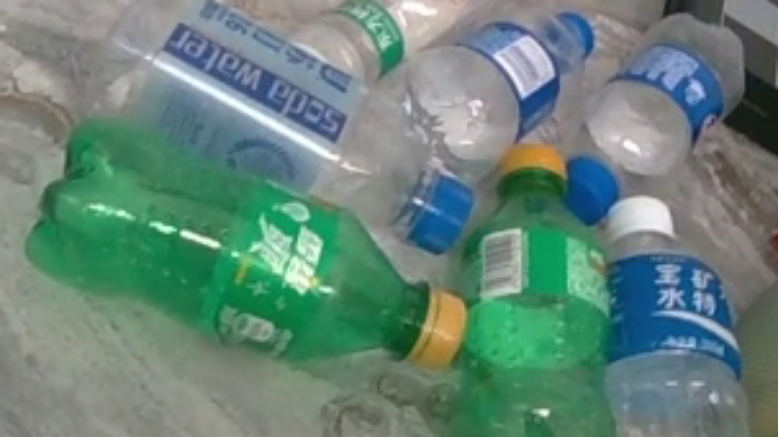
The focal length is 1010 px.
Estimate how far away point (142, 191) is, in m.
0.346
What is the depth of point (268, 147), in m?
0.392
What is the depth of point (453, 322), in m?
0.381
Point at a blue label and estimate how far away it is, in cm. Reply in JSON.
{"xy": [668, 302], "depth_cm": 41.2}
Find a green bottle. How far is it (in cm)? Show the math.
Position in the image: (276, 271)
Endpoints: (49, 185), (461, 335)
Size in pixels = √((461 − 49)² + (335 − 185)²) = 438 px
Real size ≈ 15.9 cm
Depth = focal length × real size / size in pixels = 1010 × 15.9 / 438 = 36.7 cm
